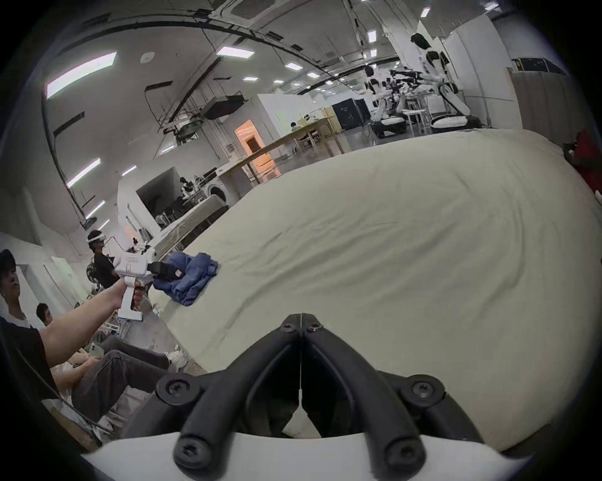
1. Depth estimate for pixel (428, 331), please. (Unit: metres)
Pixel (428, 331) lies at roughly 0.142 m from the camera.
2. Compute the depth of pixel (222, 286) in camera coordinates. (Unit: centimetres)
From where the picture was taken, pixel (222, 286) is about 40.1 cm away.
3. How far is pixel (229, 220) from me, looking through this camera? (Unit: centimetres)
Pixel (229, 220) sits 91.9 cm from the camera.
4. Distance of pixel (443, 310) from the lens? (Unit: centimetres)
Looking through the camera, pixel (443, 310) is about 14.8 cm away.
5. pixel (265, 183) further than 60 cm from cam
Yes.
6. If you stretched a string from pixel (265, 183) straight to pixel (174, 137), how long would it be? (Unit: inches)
Straight-line distance, pixel (265, 183) to pixel (174, 137): 292.3 in.
